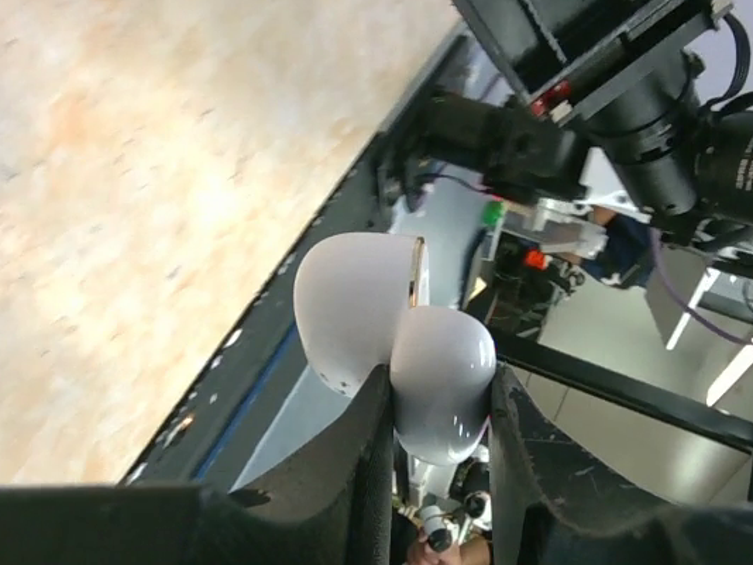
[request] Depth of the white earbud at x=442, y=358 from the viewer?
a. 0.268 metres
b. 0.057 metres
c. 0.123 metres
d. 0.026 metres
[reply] c.
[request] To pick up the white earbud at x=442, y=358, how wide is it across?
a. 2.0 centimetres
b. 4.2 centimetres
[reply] a.
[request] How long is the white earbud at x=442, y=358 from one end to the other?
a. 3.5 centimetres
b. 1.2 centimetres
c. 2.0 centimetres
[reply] a.
